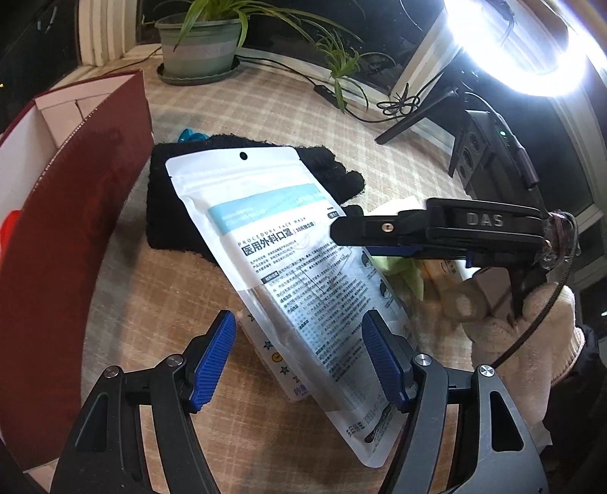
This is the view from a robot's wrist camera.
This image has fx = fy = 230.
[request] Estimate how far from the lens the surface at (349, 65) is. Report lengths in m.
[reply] It's roughly 0.280 m from the lens.
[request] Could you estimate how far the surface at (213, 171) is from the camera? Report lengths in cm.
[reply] About 14.4 cm from the camera.
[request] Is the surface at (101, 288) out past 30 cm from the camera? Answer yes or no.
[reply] No.
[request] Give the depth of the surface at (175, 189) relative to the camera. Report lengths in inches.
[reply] About 4.9 in from the camera.
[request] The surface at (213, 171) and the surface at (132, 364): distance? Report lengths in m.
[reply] My estimate is 0.155 m.
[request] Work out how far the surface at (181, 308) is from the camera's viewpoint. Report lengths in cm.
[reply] Roughly 15.7 cm from the viewpoint.
